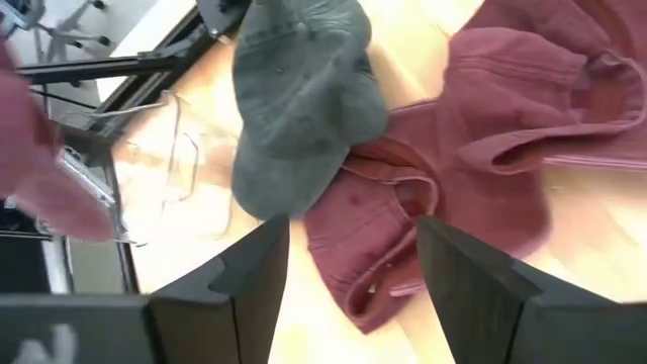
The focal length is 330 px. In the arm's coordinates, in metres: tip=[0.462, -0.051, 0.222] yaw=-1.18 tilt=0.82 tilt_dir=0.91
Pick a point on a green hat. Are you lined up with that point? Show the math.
Green hat: at (304, 101)
Where the gripper would land, going straight down: (447, 275)
Gap right in the picture: about -0.077 m
Gap up in the picture: about 0.130 m
Picture right, in the arm's axes = (cos(yaw), sin(yaw)) = (cos(-1.18), sin(-1.18)) = (0.381, -0.925)
Picture up, in the arm's axes = (-sin(yaw), cos(yaw)) = (0.925, 0.381)
Move = gap right * picture right + gap up * picture up = -0.077 * (0.381, -0.925) + 0.130 * (0.925, 0.381) = (0.091, 0.121) m
New position = tip + move = (0.462, -0.051) + (0.091, 0.121) = (0.553, 0.070) m
Distance to move = sqrt(0.091^2 + 0.121^2) = 0.151 m
Lined up (within 0.02 m)? 0.151 >= 0.02, so no
